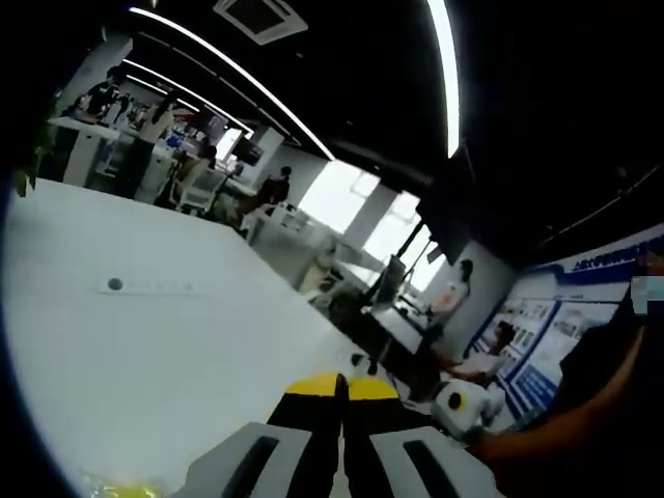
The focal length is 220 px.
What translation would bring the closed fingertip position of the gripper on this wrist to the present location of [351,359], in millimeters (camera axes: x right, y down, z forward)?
(27, 230, 537)

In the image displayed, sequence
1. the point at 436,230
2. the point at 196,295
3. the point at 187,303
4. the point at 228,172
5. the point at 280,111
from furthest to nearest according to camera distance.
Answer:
the point at 280,111 > the point at 228,172 > the point at 436,230 > the point at 196,295 > the point at 187,303

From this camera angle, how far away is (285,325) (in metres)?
0.620

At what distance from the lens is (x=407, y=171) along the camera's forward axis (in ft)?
12.804

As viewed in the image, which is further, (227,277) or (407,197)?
(407,197)

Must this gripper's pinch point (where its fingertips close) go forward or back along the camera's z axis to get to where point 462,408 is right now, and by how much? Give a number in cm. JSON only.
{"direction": "forward", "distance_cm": 7.5}

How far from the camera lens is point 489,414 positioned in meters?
0.186

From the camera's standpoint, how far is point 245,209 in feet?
9.083

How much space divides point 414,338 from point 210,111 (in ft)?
11.239

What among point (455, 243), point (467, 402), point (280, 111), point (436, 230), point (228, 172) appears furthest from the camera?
point (280, 111)

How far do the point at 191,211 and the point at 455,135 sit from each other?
318.5 centimetres

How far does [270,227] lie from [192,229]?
410 millimetres

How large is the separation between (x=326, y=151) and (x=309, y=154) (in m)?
0.945

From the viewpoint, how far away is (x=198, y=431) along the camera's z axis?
194 millimetres

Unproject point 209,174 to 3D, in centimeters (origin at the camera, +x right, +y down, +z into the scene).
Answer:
(-159.8, -114.6, 207.1)

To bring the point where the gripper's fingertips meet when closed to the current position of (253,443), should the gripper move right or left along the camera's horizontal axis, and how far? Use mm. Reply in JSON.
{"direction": "left", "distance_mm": 24}

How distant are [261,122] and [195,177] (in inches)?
177.01

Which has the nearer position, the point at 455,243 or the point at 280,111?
the point at 455,243

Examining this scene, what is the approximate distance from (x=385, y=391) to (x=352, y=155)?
17.964 ft

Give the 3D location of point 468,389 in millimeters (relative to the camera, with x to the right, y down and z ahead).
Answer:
(151, 143, 207)

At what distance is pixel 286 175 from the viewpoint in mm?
3233

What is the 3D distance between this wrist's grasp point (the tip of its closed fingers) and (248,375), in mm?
337

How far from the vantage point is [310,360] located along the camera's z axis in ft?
1.763

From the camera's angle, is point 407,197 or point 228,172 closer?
point 228,172

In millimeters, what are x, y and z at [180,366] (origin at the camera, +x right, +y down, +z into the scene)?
(-274, 160, 267)

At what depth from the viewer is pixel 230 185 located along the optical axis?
305.1 cm

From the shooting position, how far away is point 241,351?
410 millimetres
